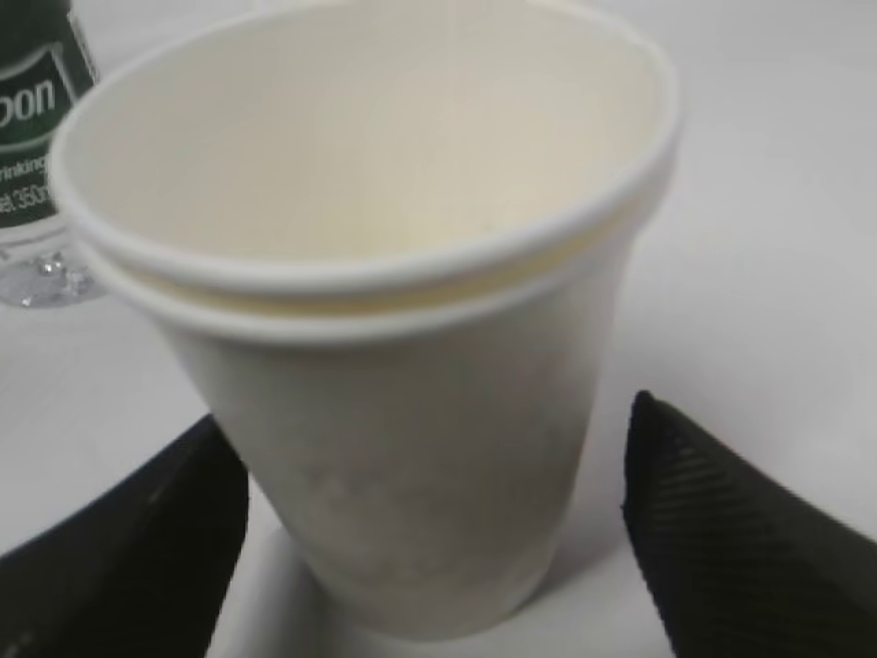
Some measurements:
To grab the cup at (373, 209), do I steer left or right?
Confirmed: left.
In this image, how far are the gripper's fingertips from the bottle label at (37, 92) in cm?
The fingertips are 11.3 cm from the bottle label at (37, 92).
As viewed from the wrist camera, by how much is the cup at (373, 209) above or below the gripper's line in cm?
3.7 cm up relative to the gripper axis.
How far past the fingertips, in the pointing direction, is the cup at (373, 209) in cm?
Roughly 2.5 cm.
